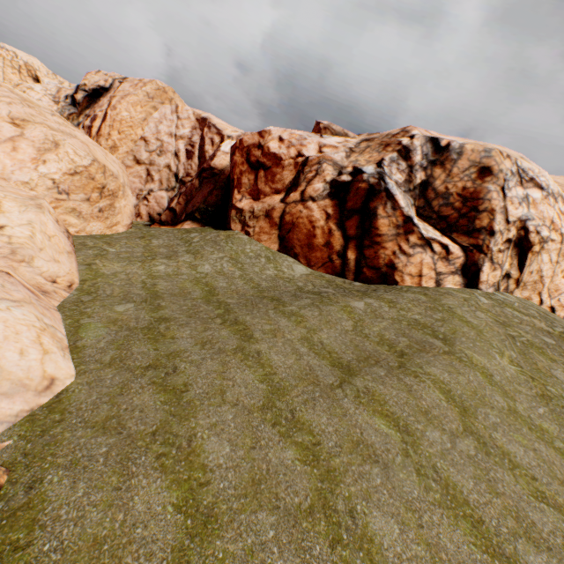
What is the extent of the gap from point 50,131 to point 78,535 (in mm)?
27661

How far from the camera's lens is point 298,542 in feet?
18.6

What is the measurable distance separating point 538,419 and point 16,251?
2293 centimetres

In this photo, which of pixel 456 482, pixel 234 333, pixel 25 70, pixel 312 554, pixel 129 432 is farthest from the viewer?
pixel 25 70

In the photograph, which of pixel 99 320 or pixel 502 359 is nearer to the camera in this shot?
pixel 99 320

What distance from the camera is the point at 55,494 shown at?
5.66 metres

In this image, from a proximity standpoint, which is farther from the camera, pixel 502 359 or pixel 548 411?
pixel 502 359

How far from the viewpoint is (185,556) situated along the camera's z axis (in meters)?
5.13

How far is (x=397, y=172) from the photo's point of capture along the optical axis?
23031mm

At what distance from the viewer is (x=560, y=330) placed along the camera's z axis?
17891 millimetres

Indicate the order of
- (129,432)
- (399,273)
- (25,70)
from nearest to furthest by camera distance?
(129,432) → (399,273) → (25,70)

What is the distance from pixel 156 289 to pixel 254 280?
6507 millimetres

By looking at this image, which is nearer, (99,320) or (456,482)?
(456,482)

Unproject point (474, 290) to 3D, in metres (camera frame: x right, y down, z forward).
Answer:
(14.40, 0.63, 21.09)

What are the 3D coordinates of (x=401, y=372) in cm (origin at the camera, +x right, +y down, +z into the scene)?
(487, 368, 1149)

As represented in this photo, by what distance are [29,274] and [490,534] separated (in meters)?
18.3

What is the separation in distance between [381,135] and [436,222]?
10672mm

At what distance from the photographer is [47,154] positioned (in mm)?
21078

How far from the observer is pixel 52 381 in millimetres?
8352

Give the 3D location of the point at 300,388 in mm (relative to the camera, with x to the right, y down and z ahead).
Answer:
(668, 3745, 9945)

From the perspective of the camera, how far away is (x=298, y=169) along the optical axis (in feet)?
85.9

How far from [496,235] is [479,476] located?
18.9 metres

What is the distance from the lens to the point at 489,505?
738cm
